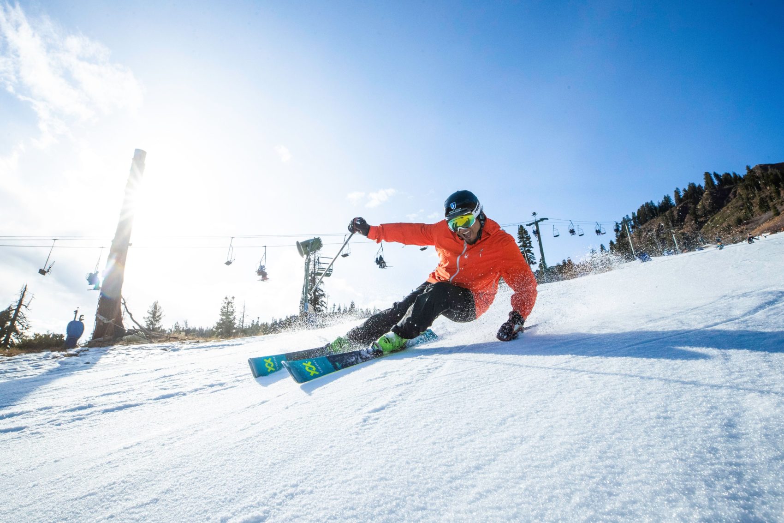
Q: What depth would a depth sensor at the camera report for the orange ski jacket located at x=470, y=261 in meters? No need to be exact.
A: 2.8 metres
Q: the orange ski jacket located at x=470, y=261, width
Give it in meters. No need to be exact.
A: 0.6 metres
Q: How far away does the black ski pants located at x=417, y=312 sit from the point where this was shot in meters? No need to be exact.
A: 2.5 metres
